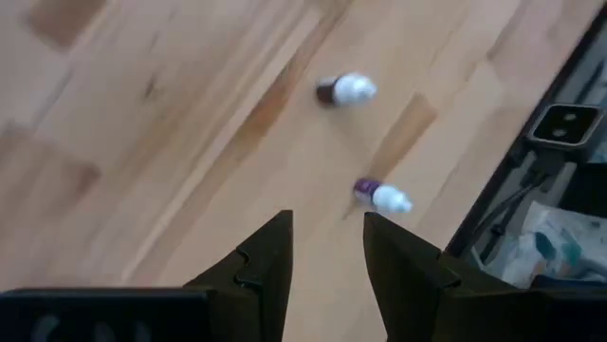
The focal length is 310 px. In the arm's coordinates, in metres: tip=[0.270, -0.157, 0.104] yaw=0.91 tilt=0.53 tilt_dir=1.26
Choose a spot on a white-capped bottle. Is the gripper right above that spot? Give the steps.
White-capped bottle: pixel (377, 194)
Spot straight below the gripper: (246, 180)
Offset right in the image ≈ 0.081 m
Offset up in the image ≈ -0.011 m
Image right, in the arm's axes = (cos(yaw), sin(yaw)) = (cos(0.91), sin(0.91)) = (0.614, 0.790)
Image up, in the arm's axes = (-sin(yaw), cos(yaw)) = (-0.790, 0.614)
Move = offset right · image right + offset up · image up = 0.081 · (0.614, 0.790) + (-0.011) · (-0.790, 0.614) = (0.058, 0.057) m
Goal = tip + move = (0.270, -0.157) + (0.058, 0.057) = (0.328, -0.100) m
Distance to move = √(0.058² + 0.057²) = 0.081 m
Lined up (within 0.02 m)? 0.081 ≥ 0.02, so no
